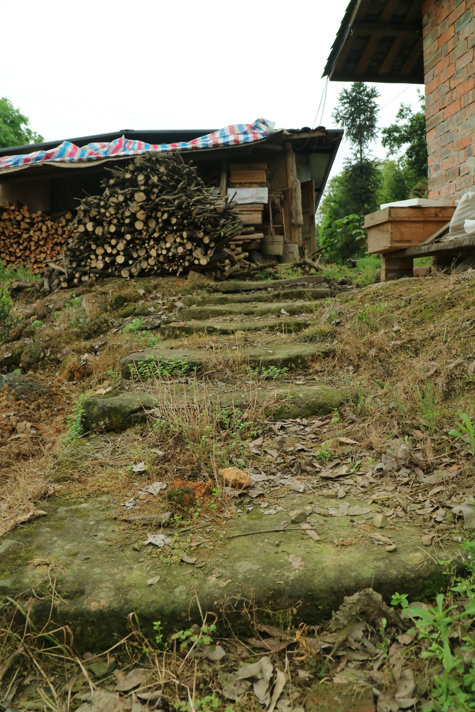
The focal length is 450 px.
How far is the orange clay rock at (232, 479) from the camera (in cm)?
239.5
